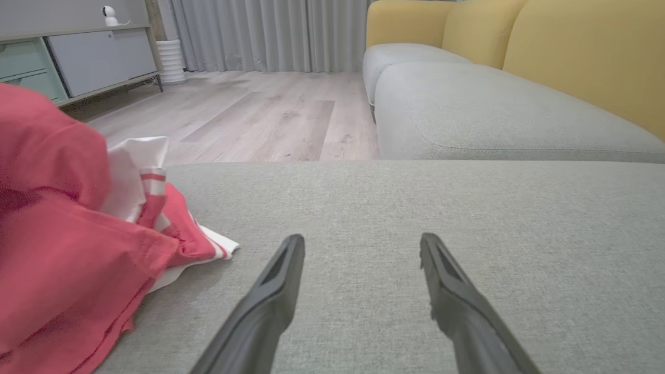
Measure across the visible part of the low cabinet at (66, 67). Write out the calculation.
Physical span ≈ 38.3 cm
Opposite edges: (63, 31), (70, 103)
Apparent span = √((70 - 63)² + (103 - 31)²) = 72 px
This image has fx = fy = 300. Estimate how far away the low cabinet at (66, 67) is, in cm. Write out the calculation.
Depth = focal length · physical span / apparent span = 300 · 38.3 / 72 = 159.6 cm
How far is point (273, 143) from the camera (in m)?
1.459
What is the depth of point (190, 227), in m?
0.213
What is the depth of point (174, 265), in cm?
20.5
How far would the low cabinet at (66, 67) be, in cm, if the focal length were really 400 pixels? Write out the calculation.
Depth = focal length · physical span / apparent span = 400 · 38.3 / 72 = 212.8 cm
